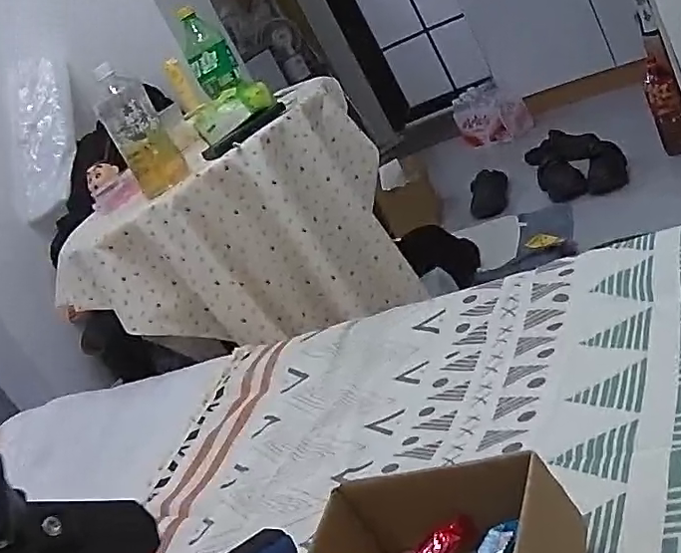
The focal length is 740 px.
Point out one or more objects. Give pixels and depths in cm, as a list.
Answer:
- red packet [437, 546]: 45.5 cm

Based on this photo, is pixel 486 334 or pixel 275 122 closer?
pixel 486 334

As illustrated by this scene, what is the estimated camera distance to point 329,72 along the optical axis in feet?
11.682

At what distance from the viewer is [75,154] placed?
196.2 cm

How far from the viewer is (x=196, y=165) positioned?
3.848 ft

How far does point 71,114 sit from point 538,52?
5.863 feet

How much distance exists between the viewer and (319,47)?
141.15 inches

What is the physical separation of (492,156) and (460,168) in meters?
0.129

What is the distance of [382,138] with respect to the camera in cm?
363.7

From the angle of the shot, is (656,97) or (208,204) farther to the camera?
(656,97)

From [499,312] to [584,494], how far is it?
0.328 meters

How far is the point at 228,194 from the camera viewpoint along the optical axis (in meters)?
1.117

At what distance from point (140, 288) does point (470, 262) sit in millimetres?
1021

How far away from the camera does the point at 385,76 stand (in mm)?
3616

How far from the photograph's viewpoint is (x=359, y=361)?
2.909 feet

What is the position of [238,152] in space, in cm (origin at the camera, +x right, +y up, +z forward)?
(-15.7, 18.5, 110.8)

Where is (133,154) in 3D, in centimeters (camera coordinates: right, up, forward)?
(-32.9, 19.1, 112.5)

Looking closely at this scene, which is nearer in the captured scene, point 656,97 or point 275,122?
point 275,122
